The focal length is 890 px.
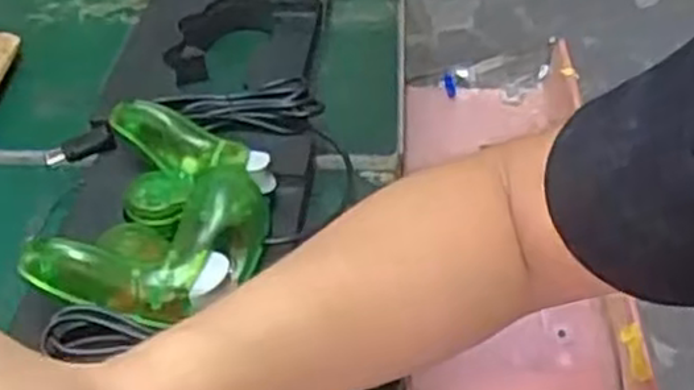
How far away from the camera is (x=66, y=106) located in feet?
2.10

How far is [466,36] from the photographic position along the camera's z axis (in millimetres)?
2211

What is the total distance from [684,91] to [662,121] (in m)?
0.01

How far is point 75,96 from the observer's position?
0.65 m

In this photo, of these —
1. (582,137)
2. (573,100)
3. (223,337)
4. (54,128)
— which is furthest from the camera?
(573,100)

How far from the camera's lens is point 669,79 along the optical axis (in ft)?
1.08

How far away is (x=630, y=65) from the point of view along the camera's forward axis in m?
2.21

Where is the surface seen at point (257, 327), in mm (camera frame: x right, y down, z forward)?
(-31, 46, 309)

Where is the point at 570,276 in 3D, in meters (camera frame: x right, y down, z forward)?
(0.106, 0.039, 0.417)

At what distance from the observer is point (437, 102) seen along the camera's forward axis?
80.3 centimetres

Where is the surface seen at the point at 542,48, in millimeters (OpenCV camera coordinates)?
(177, -132, 791)

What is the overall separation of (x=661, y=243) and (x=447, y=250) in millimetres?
91

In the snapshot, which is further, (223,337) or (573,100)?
(573,100)

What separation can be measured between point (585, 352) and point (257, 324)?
0.33 meters

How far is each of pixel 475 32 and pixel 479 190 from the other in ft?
6.17

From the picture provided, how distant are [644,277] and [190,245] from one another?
0.22 m

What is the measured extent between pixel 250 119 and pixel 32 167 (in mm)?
152

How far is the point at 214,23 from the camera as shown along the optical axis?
69.0 cm

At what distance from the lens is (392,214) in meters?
0.38

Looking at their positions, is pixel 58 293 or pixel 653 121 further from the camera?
pixel 58 293

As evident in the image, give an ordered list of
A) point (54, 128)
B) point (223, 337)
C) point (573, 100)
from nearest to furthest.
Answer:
1. point (223, 337)
2. point (54, 128)
3. point (573, 100)

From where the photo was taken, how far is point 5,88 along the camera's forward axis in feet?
2.14
